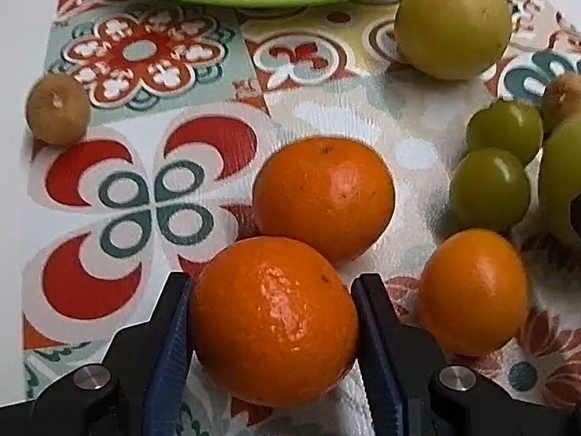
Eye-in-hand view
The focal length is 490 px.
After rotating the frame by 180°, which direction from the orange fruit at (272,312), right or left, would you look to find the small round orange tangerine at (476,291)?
left
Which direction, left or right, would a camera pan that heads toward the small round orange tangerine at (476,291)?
right
